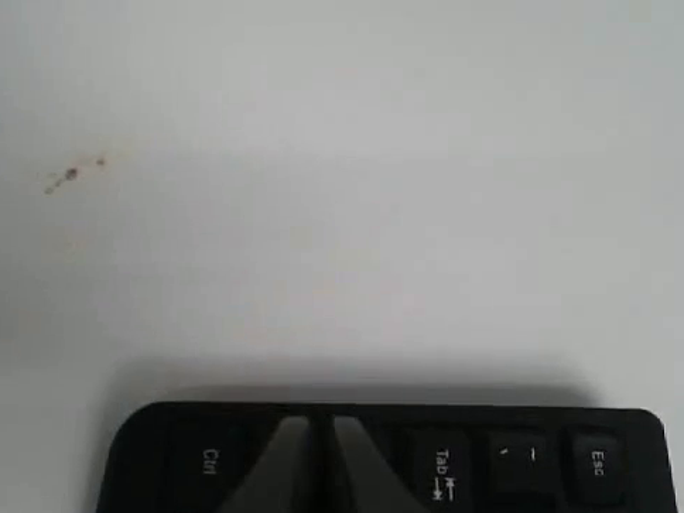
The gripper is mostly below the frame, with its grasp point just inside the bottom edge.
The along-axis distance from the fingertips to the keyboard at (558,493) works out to 0.043 meters.
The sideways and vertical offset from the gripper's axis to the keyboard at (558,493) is 0.059 meters right and 0.028 meters down.
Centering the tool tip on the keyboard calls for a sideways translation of 0.059 meters right.
